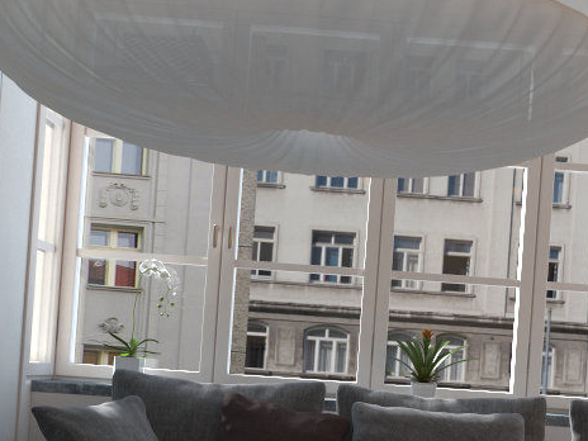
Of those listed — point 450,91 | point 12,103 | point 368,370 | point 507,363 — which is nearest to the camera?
point 450,91

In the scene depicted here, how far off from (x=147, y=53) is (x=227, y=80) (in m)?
0.15

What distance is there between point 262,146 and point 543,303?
2.50 m

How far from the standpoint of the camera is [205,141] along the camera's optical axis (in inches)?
104

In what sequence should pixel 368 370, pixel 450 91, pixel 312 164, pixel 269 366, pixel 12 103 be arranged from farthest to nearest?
pixel 269 366
pixel 368 370
pixel 12 103
pixel 312 164
pixel 450 91

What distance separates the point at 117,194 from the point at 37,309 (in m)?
31.8

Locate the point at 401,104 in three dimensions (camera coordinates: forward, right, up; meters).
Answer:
(2.20, 0.21, 0.22)

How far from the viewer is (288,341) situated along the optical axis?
201 ft

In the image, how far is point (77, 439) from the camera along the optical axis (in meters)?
3.81

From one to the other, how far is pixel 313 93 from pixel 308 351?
59127mm

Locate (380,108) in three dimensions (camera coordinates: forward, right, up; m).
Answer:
(2.23, 0.17, 0.22)

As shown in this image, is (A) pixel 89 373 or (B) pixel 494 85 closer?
(B) pixel 494 85

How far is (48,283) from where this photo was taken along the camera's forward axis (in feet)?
65.3

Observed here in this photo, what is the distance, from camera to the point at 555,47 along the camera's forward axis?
6.91 ft

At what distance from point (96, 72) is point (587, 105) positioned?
99 centimetres

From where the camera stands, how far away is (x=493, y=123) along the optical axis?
2.32 meters

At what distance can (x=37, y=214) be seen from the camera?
4596mm

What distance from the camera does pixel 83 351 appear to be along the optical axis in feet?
206

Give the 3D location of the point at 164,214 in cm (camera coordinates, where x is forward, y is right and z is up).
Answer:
(6301, -711, 25)

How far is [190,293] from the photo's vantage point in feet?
204

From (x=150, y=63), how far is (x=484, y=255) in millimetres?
57414

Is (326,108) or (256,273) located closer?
(326,108)

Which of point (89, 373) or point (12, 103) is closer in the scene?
point (12, 103)
